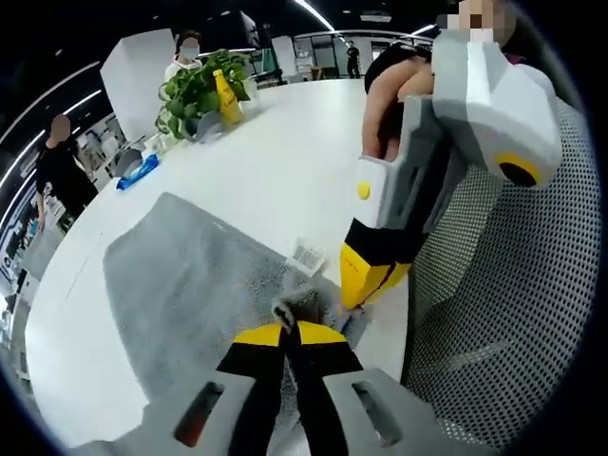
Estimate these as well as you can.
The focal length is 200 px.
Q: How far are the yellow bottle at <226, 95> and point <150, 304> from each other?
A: 61.0 cm
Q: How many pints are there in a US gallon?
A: Eight pints
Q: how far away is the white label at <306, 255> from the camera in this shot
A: 18.0 cm
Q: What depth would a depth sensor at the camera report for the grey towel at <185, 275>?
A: 18.8 cm
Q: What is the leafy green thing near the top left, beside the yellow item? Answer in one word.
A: Plant
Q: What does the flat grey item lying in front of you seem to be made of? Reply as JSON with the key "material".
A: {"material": "fabric"}
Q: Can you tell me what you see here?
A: Two yellow-tipped grippers are at a grey cloth on a white surface in an office, with a leafy plant, a yellow bottle and a few people further back.
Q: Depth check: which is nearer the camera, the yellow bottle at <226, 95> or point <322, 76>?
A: The yellow bottle at <226, 95>
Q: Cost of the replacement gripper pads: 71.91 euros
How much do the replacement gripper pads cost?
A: The replacement gripper pads cost 71.91 euros.
